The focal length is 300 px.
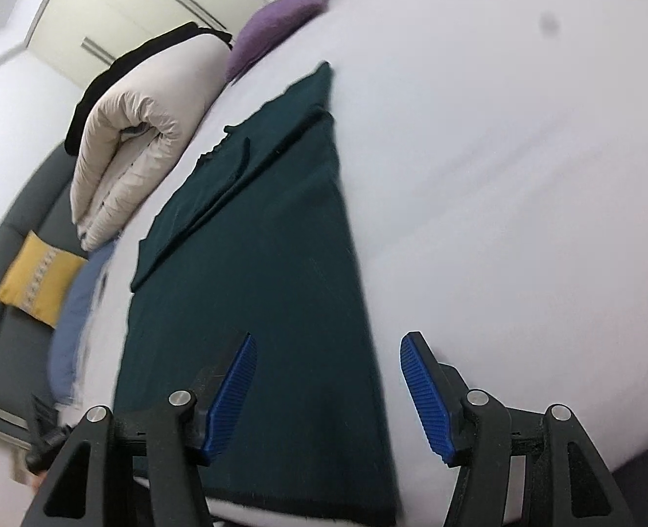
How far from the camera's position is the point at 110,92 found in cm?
74.2

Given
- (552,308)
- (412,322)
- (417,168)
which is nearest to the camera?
(552,308)

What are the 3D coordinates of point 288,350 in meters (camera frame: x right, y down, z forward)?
(-0.020, 0.049, 0.166)

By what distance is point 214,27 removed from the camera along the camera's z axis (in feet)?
6.377

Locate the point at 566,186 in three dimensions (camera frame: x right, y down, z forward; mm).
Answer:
(110, -35, 103)

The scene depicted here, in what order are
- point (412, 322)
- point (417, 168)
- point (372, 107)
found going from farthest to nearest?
point (372, 107) → point (417, 168) → point (412, 322)

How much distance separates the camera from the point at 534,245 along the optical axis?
0.106m

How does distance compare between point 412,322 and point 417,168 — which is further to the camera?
point 417,168

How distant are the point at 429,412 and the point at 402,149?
0.531 ft

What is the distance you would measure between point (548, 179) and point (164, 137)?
1056 mm

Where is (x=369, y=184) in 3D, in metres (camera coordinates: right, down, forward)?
(0.029, -0.051, 0.191)

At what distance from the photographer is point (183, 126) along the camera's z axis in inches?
33.59

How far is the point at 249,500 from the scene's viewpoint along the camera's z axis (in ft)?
0.423

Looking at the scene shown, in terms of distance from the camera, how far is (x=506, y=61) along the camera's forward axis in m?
0.161

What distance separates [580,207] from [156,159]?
1.120m

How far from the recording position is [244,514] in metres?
0.128

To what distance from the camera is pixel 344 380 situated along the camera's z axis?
0.134m

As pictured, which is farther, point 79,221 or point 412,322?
point 79,221

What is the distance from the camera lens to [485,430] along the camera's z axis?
66 mm

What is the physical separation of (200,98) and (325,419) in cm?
118.8

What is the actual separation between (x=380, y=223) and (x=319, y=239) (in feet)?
0.143

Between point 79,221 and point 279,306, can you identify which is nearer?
point 279,306

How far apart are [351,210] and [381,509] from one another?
6.54 inches
